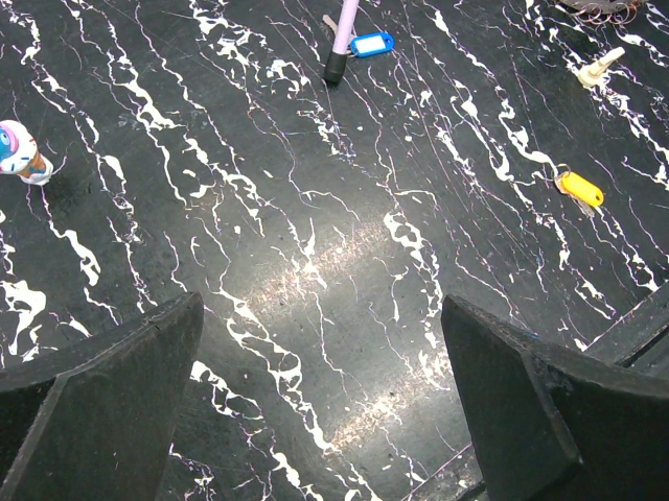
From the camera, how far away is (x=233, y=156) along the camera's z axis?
37.4cm

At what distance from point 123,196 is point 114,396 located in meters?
0.303

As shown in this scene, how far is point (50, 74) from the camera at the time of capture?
370 mm

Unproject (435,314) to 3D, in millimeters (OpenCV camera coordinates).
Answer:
(96, 54, 361)

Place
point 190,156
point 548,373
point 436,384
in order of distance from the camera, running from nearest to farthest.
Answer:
point 548,373, point 436,384, point 190,156

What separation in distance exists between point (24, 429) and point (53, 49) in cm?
43.6

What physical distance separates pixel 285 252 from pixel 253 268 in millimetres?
31

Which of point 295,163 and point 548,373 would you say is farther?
point 295,163

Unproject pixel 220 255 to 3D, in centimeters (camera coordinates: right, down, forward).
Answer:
(-9.1, 0.1, 34.9)

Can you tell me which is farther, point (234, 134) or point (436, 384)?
point (234, 134)

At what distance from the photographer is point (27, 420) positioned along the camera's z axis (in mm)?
62

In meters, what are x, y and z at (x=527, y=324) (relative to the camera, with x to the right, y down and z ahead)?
(0.183, 0.064, 0.371)

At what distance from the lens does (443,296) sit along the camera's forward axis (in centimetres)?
36.7

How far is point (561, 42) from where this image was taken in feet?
1.525

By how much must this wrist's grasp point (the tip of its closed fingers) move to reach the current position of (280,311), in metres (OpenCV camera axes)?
(-0.037, 0.030, 0.194)

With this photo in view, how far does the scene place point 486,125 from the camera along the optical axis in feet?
1.380

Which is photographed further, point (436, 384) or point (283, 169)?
point (283, 169)

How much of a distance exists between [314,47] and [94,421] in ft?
1.369

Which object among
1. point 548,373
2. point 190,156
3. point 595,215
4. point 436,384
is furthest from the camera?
point 595,215

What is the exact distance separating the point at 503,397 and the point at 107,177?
0.360m

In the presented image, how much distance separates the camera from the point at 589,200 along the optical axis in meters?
0.411

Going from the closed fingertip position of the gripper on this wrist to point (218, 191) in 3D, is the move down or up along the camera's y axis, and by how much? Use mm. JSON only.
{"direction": "up", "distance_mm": 74}

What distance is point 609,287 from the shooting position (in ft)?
1.287

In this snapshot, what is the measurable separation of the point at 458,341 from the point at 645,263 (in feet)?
1.279

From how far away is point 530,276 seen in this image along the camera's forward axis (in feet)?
1.258

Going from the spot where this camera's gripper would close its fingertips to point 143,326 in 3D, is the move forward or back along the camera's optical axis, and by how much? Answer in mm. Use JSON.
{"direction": "back", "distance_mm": 44}

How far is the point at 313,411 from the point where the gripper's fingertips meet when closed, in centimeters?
20.8
